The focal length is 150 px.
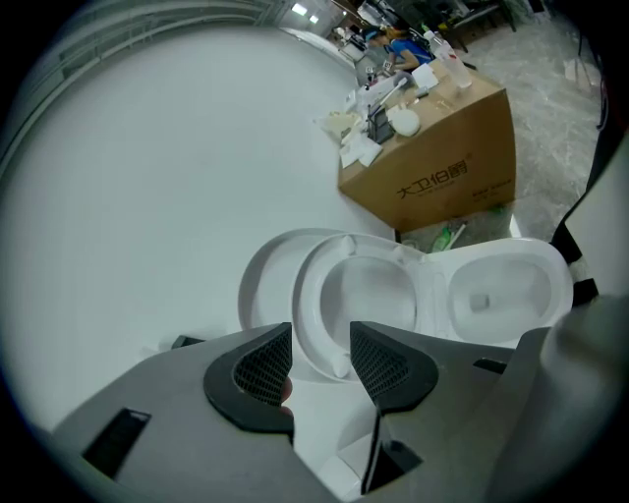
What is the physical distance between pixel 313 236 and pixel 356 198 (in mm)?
501

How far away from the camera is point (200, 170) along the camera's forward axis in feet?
1.25

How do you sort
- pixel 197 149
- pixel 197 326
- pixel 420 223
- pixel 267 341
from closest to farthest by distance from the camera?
1. pixel 267 341
2. pixel 197 326
3. pixel 197 149
4. pixel 420 223

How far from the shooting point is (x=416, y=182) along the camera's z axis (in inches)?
21.35

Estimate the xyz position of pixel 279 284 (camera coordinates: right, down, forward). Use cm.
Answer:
(-8.1, 7.6, 30.1)

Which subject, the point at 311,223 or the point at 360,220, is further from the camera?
the point at 360,220

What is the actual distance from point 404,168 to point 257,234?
606 millimetres

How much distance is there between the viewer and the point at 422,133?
351 mm

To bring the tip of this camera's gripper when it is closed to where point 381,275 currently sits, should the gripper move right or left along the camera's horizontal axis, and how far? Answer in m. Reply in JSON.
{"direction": "right", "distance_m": 0.186}

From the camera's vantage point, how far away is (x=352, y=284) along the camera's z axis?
37.4cm

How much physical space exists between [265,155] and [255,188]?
17.3cm

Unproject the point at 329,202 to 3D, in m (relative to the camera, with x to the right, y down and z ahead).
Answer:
(0.054, -0.212, 0.667)

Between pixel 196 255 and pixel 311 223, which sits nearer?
pixel 196 255

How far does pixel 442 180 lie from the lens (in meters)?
0.48

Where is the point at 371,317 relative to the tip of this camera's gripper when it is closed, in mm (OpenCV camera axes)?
(138, 135, 258)

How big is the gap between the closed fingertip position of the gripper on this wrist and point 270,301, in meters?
0.21

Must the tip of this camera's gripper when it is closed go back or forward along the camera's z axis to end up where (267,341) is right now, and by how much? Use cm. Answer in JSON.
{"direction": "back", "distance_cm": 4.4}

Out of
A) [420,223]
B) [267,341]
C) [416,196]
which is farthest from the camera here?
[420,223]

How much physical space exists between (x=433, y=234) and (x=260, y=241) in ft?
3.09

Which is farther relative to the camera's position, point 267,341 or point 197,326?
point 197,326

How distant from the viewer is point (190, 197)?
0.35 m

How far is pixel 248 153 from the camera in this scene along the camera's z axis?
48.8 centimetres

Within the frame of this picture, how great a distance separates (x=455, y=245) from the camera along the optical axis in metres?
0.64

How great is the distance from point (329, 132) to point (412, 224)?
2.602ft

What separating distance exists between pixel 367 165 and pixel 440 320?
2.074 ft

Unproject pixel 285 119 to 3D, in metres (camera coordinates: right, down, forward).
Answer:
(-0.174, -0.691, 0.632)

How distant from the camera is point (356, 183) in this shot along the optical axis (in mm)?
644
